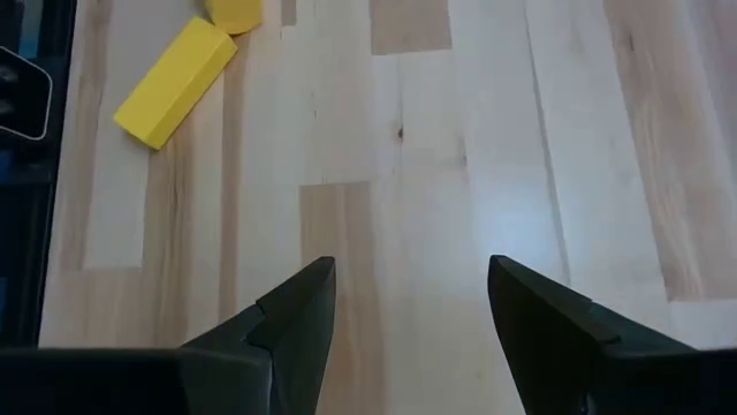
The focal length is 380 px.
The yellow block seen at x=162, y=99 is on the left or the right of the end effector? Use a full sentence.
Relative to my fingers, the yellow block seen at x=162, y=99 is on my left.
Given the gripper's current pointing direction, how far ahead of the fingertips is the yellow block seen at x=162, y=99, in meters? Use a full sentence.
Only counting the approach direction, the yellow block seen at x=162, y=99 is forward of the fingertip plane by 0.112 meters.
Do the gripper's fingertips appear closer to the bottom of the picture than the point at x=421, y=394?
No.
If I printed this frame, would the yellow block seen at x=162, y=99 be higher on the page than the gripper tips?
Yes.
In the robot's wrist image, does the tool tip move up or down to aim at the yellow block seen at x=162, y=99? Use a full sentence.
To be aimed dead at the yellow block seen at x=162, y=99, I should move in my camera view up.
